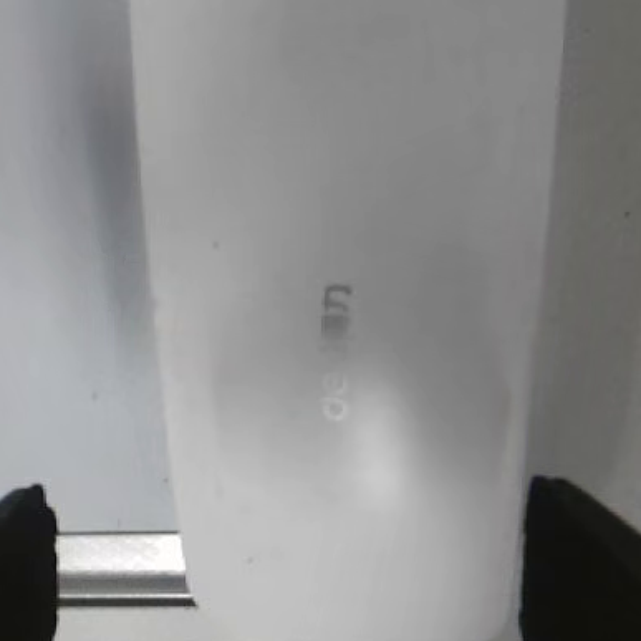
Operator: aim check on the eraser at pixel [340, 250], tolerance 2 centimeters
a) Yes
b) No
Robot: b
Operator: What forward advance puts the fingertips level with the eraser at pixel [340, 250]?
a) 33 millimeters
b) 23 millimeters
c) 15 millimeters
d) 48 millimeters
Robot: a
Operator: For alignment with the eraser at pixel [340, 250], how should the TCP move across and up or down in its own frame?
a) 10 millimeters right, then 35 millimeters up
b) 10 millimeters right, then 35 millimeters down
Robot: a
